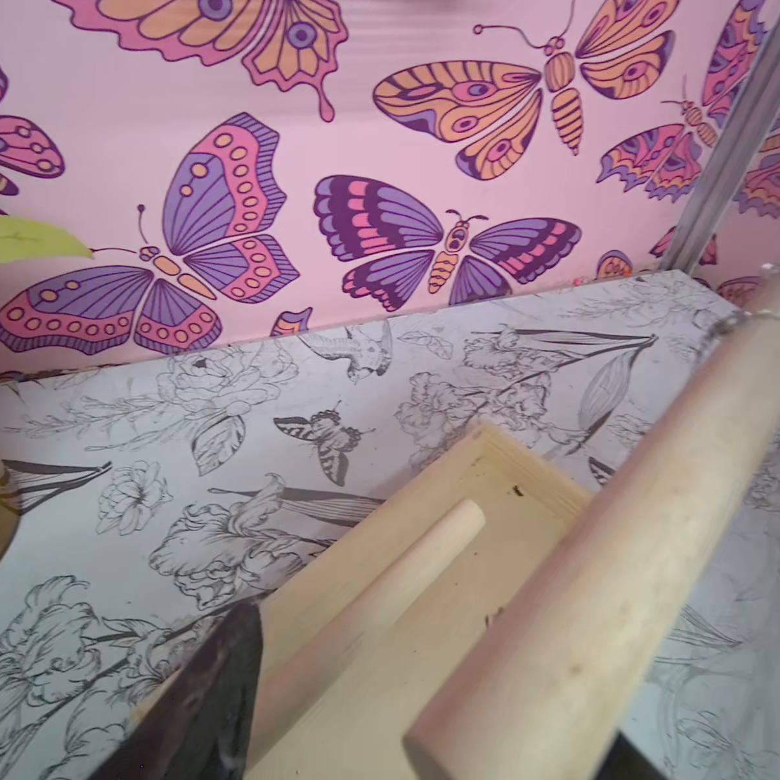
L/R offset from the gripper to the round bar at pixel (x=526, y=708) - 0.021m right.
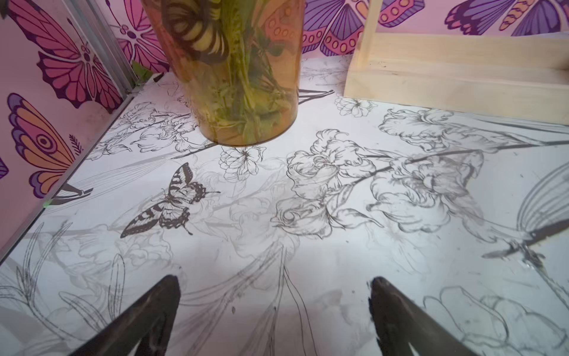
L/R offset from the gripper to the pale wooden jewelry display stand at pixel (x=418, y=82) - 0.177m right.
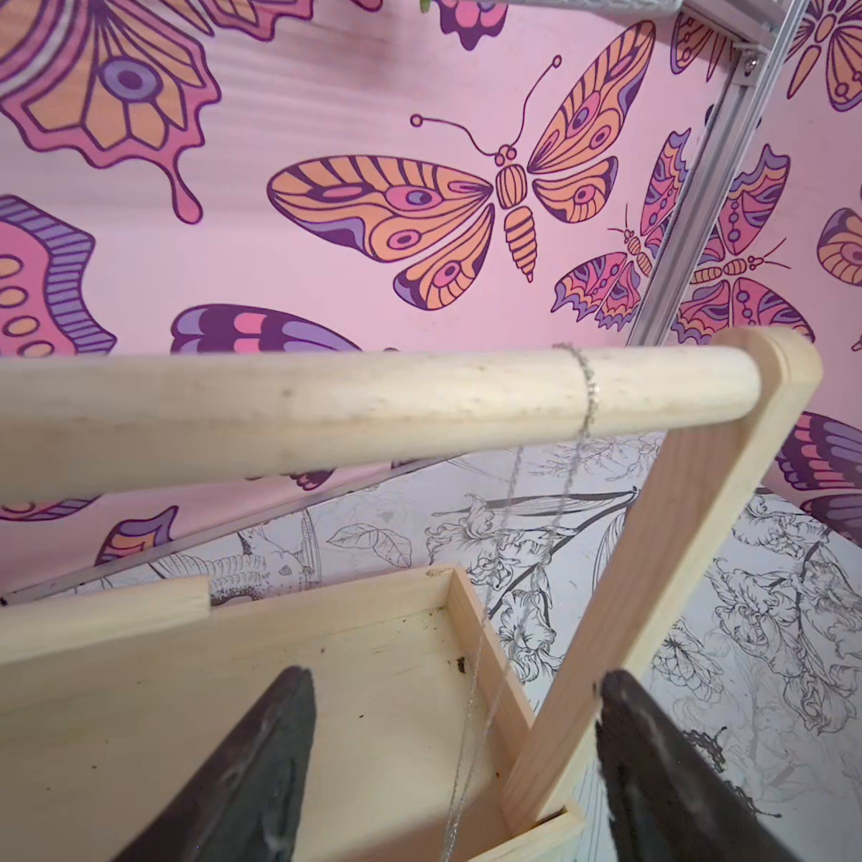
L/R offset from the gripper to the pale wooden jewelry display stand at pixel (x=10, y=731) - 0.217m left.
